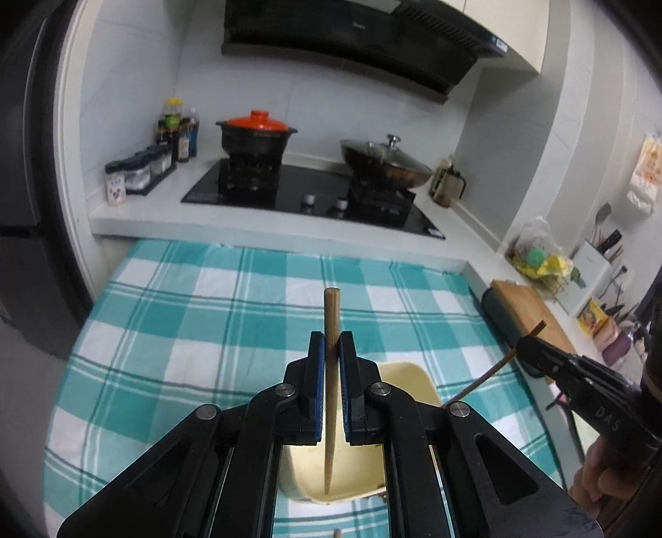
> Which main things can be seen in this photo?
Gripper, wooden stick, cream container, checked cloth, stove, pot, pan, range hood, bottles, jars
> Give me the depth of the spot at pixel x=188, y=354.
around 0.315 m
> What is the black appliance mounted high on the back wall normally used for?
Extracting cooking smoke and fumes
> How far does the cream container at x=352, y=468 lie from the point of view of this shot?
around 0.245 m
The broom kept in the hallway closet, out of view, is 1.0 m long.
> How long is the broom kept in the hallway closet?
The broom in the hallway closet is 1.0 m long.
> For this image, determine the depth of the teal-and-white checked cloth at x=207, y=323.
around 0.368 m
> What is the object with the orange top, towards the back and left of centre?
A cooking pot
